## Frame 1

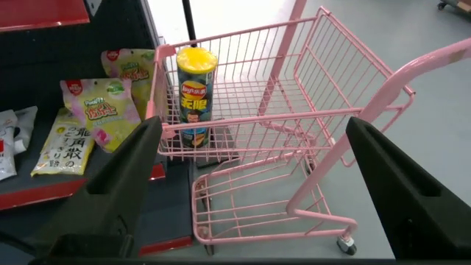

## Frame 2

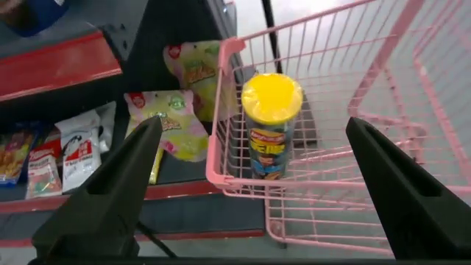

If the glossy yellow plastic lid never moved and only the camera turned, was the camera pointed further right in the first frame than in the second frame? yes
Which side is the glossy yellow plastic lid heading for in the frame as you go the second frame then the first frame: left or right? left
